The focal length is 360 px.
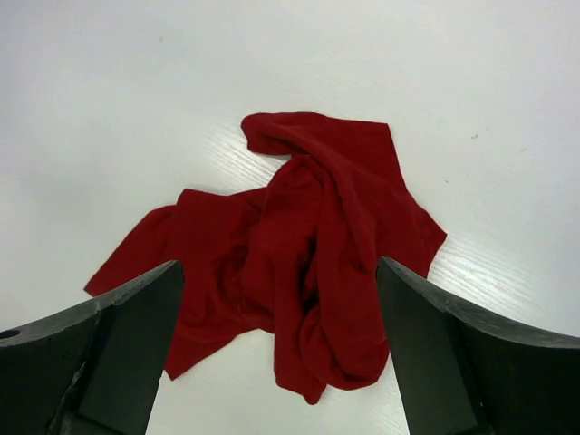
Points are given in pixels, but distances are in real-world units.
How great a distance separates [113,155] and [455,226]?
0.387 m

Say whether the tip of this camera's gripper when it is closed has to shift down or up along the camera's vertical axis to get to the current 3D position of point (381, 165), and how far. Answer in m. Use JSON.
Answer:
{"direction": "up", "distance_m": 0.073}

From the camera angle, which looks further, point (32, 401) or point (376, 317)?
point (376, 317)

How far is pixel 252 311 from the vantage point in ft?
1.139

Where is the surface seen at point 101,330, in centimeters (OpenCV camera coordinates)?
(-4.5, 2.6, 8.4)

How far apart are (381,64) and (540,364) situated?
0.364 metres

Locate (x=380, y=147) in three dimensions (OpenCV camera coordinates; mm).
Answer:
(87, -72, 352)

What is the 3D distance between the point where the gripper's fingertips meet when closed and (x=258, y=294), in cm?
19.1

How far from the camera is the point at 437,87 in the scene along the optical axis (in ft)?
1.148

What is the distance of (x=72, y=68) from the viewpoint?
17.59 inches

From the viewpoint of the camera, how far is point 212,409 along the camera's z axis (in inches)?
14.81

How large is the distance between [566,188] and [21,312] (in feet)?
2.003

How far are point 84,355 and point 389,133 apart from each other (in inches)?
12.88

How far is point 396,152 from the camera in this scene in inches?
13.97

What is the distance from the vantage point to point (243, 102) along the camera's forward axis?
1.290ft

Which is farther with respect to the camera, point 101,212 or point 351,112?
point 101,212

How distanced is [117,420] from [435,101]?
14.18 inches

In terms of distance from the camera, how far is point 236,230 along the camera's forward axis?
37.1 centimetres

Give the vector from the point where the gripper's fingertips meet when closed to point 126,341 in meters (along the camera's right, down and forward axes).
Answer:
(-0.040, 0.014, -0.053)

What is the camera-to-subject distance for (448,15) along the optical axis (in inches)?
13.85

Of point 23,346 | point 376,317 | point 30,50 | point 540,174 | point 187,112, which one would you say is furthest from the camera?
point 30,50

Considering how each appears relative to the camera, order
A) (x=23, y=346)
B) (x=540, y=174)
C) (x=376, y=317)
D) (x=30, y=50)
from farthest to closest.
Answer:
1. (x=30, y=50)
2. (x=540, y=174)
3. (x=376, y=317)
4. (x=23, y=346)

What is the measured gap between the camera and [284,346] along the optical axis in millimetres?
328

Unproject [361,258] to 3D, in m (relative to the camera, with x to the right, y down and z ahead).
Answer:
(0.053, 0.030, 0.275)

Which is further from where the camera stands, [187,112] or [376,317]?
[187,112]

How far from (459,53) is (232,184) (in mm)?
264

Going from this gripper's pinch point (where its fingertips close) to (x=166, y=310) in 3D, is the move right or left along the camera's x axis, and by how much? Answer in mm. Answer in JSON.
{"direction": "left", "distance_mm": 39}
